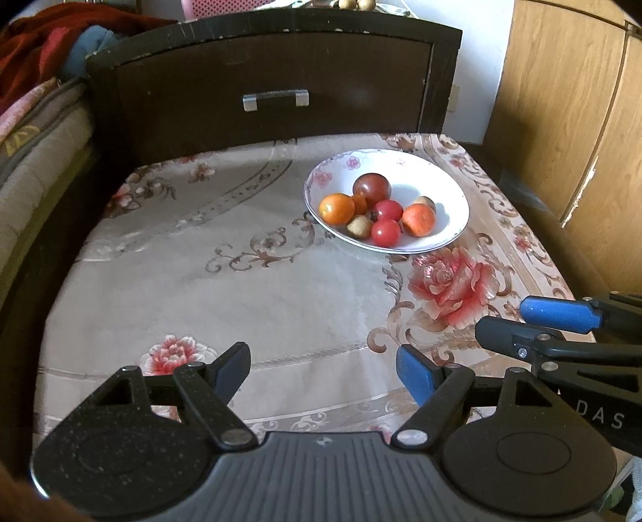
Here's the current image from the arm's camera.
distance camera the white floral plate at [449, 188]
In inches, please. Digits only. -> 12.9
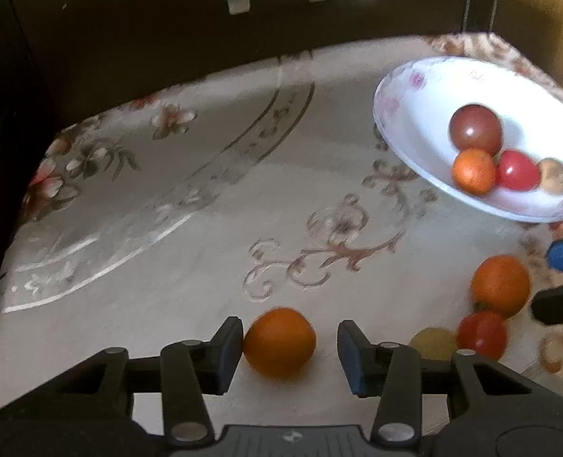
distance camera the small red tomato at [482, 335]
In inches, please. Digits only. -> 5.6
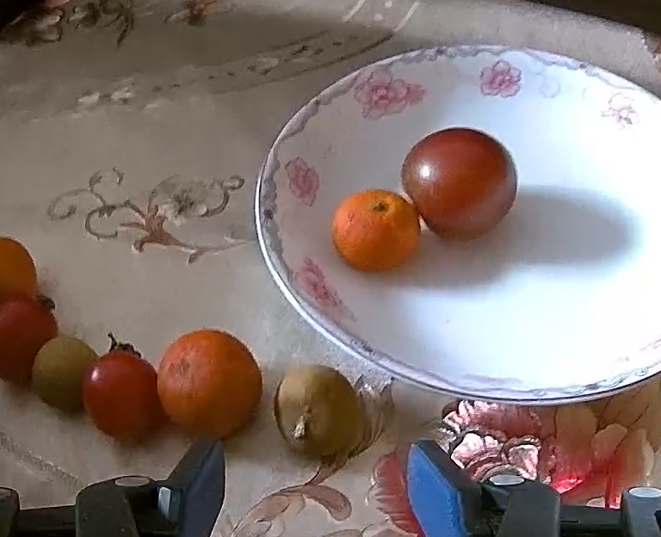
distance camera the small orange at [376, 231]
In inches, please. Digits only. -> 8.8
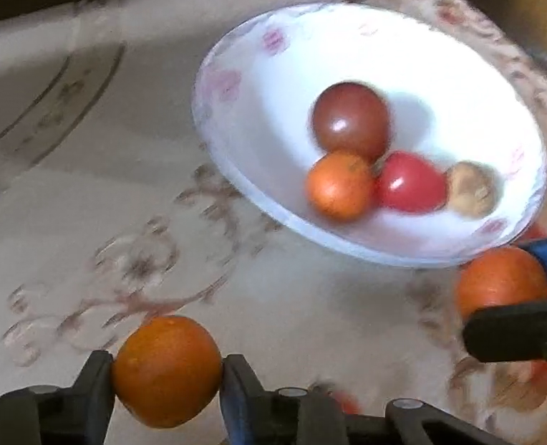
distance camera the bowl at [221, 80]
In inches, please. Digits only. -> 10.5
